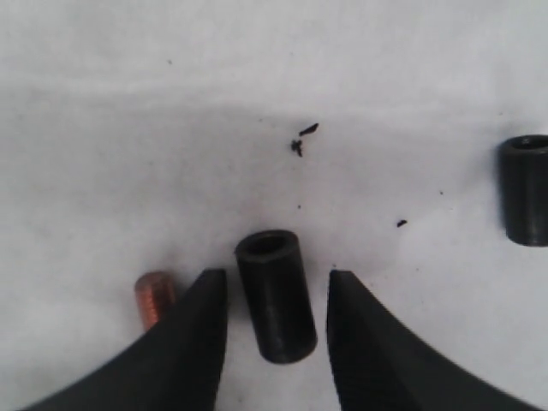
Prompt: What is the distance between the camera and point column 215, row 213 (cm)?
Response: 11.6 cm

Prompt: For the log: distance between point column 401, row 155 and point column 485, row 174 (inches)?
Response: 1.3 in

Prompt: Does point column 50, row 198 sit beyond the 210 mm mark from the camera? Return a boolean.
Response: False

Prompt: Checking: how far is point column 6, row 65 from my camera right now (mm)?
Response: 92 mm

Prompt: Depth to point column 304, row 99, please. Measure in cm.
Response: 11.5 cm

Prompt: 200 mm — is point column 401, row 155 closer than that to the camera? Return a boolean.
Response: True

